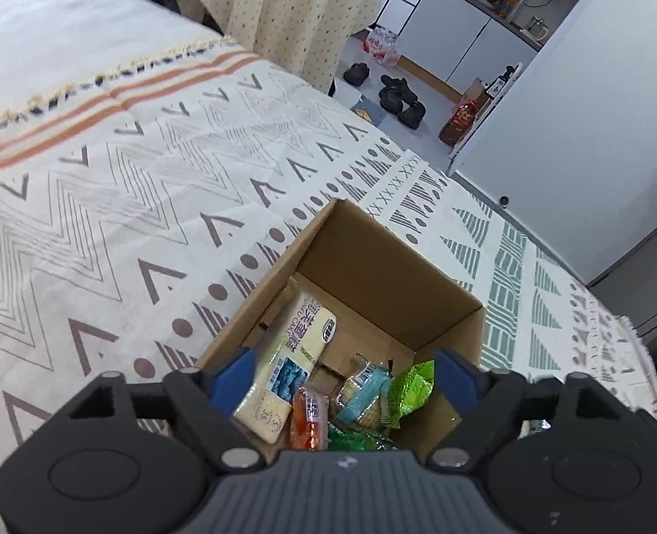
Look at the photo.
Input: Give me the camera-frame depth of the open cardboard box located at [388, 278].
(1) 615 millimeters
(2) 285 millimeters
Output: (2)
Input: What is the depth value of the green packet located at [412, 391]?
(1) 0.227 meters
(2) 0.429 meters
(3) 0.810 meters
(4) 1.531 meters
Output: (1)
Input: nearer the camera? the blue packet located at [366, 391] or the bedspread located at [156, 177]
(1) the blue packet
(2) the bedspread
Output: (1)
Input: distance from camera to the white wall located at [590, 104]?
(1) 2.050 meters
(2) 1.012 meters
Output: (2)
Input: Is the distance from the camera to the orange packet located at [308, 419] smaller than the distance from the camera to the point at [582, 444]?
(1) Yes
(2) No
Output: (2)
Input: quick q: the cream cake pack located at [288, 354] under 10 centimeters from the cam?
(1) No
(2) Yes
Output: (1)
